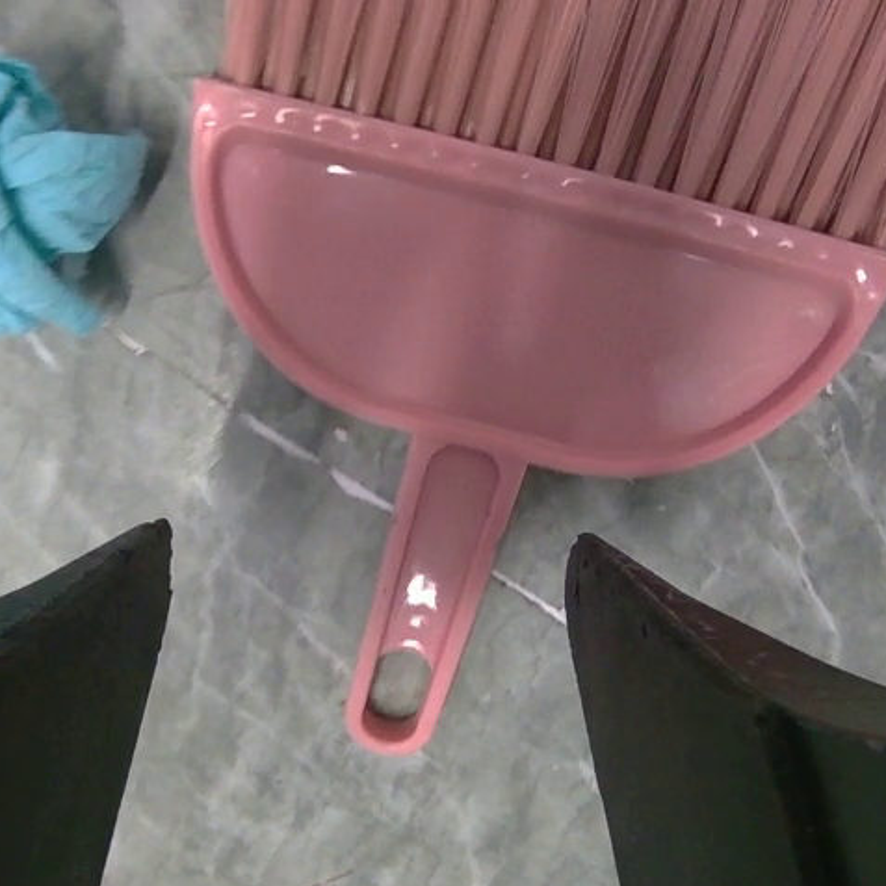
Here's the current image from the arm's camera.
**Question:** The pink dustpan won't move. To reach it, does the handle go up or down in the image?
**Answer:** up

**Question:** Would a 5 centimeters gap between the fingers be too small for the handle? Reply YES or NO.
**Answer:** NO

